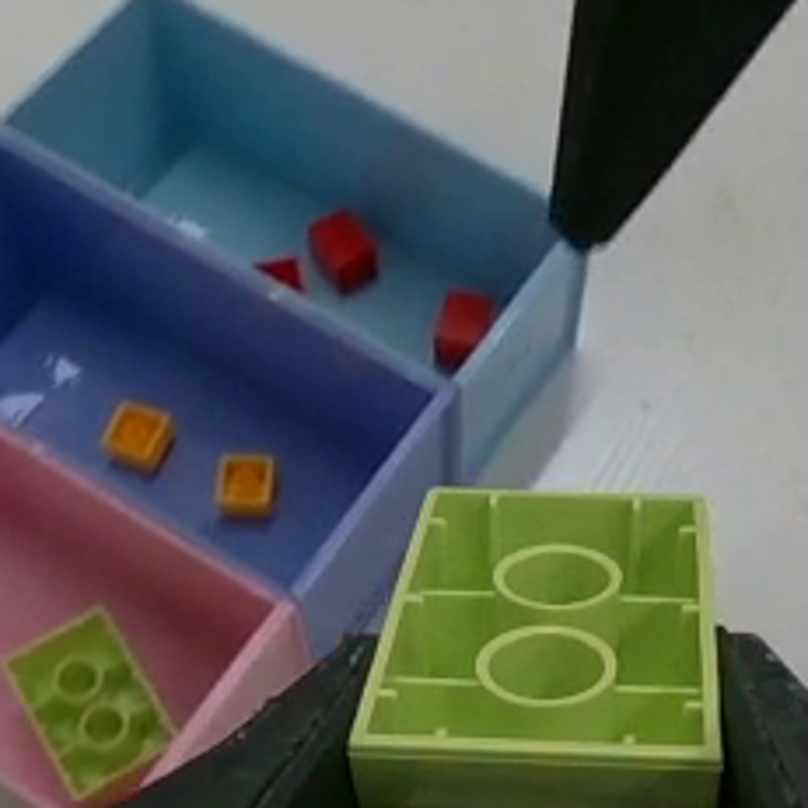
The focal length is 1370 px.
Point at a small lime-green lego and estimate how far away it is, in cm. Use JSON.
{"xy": [103, 722], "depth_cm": 38.1}
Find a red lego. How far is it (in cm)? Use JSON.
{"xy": [344, 246], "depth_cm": 45.8}
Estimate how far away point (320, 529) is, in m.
0.430
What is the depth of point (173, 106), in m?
0.471
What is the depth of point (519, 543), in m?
0.154
